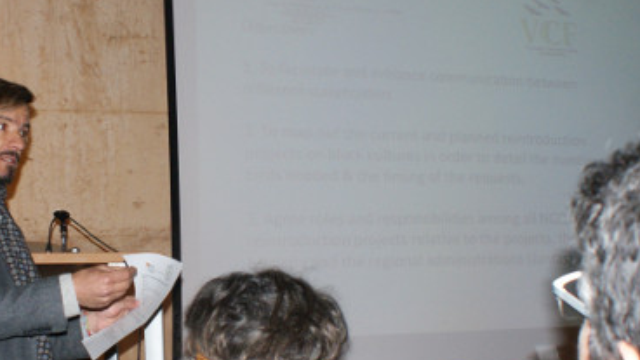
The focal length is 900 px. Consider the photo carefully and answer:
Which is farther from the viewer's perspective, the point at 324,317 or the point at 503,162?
the point at 503,162

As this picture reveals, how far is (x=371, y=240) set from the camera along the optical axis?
13.0 feet

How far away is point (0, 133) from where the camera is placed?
86.5 inches

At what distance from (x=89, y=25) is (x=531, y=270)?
2.24 m

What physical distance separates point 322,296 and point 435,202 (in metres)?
2.71

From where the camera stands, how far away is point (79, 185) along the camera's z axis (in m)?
3.66

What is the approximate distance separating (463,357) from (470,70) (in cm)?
128

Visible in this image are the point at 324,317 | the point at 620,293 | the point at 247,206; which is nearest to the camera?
the point at 620,293

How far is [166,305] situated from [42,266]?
0.63 metres

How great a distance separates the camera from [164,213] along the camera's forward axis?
3.79 metres

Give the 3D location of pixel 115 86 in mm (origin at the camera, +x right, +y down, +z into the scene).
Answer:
(-871, -401, 3757)

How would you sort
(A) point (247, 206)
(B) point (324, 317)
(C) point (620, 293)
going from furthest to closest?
(A) point (247, 206)
(B) point (324, 317)
(C) point (620, 293)

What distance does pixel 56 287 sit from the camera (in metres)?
1.81

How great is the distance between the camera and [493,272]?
4148 mm

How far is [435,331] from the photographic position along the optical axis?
400 centimetres

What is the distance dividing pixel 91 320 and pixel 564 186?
2767 mm

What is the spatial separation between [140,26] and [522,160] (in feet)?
6.02

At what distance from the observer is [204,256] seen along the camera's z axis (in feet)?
11.9

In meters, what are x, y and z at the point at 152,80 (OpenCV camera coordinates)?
(-0.72, -0.43, 3.82)

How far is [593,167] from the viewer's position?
0.85 meters

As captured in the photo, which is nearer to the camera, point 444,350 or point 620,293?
point 620,293

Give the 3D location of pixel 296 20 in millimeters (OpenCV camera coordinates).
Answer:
(-107, -699, 3940)
